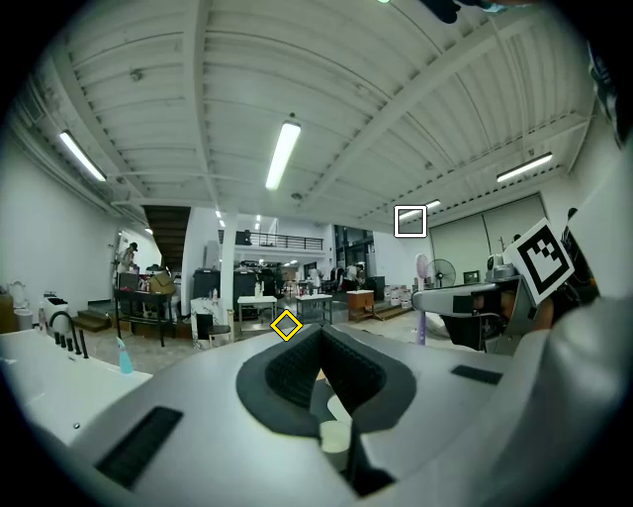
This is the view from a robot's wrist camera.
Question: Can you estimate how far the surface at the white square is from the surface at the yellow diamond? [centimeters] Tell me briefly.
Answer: They're about 501 centimetres apart.

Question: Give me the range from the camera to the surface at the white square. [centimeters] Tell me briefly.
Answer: Estimated at 469 centimetres.

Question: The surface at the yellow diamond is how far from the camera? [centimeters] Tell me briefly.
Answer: Looks like 302 centimetres.

